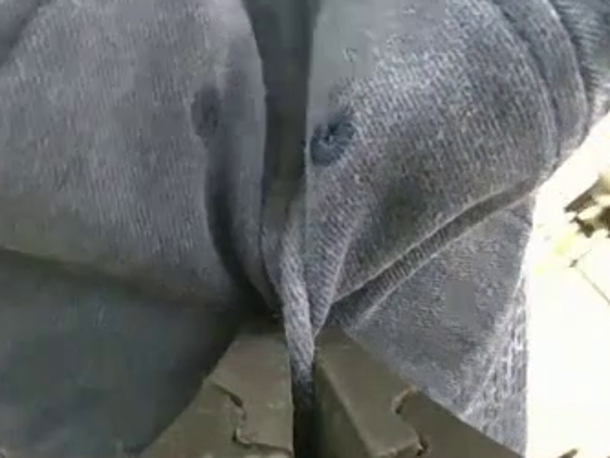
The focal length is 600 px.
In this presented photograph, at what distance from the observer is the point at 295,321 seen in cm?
9.0

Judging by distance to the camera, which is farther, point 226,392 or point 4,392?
point 4,392

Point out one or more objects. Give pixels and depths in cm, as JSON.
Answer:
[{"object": "small button", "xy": [332, 136], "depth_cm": 9.4}]

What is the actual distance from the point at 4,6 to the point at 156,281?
0.049 meters

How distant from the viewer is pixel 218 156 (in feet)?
0.324

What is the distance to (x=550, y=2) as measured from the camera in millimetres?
99

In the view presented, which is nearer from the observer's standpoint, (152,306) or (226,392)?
(226,392)

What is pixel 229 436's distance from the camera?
63 mm

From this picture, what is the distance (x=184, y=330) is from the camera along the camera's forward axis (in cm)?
10.5

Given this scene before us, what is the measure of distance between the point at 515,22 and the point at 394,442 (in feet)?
0.223

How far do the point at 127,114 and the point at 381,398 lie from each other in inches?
2.25

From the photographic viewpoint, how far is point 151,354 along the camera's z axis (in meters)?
0.105

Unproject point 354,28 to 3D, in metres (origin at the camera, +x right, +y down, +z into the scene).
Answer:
(0.008, -0.032, 0.098)

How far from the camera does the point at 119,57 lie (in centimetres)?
9.1

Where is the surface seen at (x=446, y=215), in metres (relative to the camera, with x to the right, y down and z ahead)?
(0.023, -0.002, 0.101)

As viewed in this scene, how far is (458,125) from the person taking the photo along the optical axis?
3.78 inches

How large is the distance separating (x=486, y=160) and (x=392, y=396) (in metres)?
0.045
